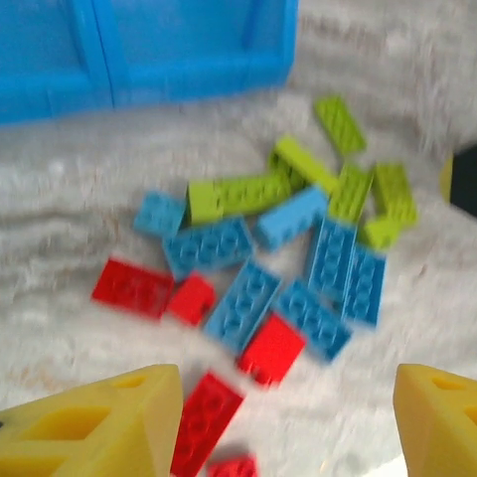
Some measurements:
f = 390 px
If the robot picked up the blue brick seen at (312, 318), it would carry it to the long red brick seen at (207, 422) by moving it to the left in the frame.
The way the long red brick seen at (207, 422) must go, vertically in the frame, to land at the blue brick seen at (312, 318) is up.
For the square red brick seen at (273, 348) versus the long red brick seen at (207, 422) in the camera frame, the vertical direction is up.
